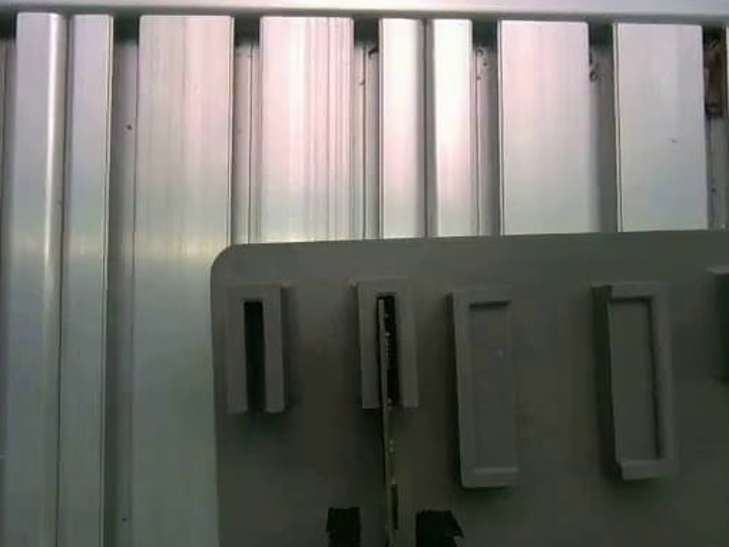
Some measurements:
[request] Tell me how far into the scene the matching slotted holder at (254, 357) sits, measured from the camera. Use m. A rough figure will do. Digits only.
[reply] 0.16
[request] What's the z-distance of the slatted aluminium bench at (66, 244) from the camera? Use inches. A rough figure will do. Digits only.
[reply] 7
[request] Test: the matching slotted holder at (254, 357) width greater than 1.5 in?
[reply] no
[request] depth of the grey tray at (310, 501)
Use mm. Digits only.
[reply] 174
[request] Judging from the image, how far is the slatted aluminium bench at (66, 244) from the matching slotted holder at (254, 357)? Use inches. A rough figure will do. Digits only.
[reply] 3
